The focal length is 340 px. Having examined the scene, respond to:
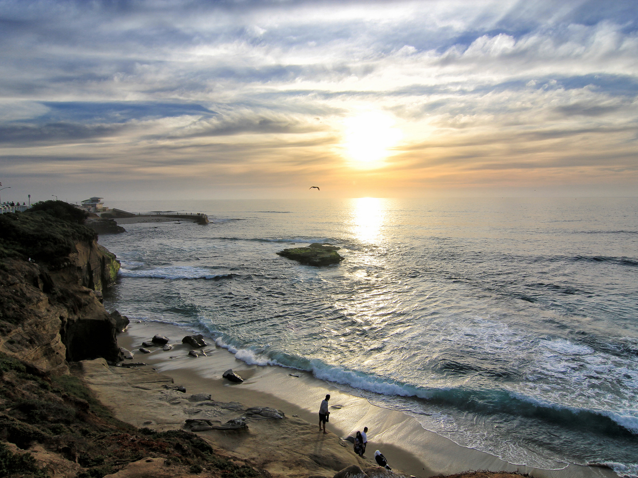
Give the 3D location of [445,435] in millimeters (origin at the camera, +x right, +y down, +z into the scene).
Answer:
(4935, 7679, 13221)

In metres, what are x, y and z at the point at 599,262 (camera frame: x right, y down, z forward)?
(36.27, 3.13, 43.15)

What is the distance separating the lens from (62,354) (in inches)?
556

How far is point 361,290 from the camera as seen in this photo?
34.2 metres

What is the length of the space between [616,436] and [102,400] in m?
19.7

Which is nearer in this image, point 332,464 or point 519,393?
point 332,464

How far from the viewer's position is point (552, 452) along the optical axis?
12.3 meters

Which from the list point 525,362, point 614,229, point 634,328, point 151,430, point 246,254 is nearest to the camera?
point 151,430

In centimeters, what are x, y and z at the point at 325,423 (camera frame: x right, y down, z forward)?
(27, 717, 1332)

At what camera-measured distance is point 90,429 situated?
9.21 meters

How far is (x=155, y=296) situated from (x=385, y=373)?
24536mm

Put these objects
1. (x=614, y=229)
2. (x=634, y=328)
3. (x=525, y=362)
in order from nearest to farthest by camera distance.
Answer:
(x=525, y=362)
(x=634, y=328)
(x=614, y=229)

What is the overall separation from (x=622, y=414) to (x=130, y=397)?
2008cm

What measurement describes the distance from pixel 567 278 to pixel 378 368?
29462 millimetres

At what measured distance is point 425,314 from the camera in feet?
85.9

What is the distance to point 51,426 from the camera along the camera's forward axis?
27.5ft

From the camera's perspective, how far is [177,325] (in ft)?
85.9

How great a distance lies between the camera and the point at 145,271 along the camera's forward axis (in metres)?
43.3

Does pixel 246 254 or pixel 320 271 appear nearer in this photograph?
pixel 320 271

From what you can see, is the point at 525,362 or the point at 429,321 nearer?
the point at 525,362

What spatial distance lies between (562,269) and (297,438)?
41.1 metres

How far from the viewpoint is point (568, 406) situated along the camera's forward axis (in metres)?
14.5

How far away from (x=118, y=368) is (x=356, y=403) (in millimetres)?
11388
